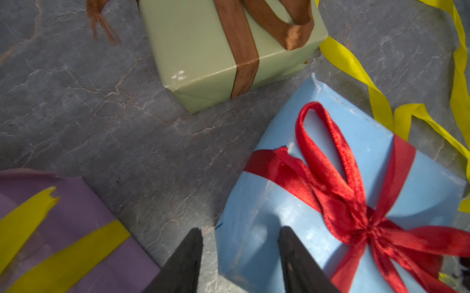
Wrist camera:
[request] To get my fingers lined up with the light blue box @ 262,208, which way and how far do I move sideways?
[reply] right: 0.5 in
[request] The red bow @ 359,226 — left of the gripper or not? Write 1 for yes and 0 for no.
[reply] 0
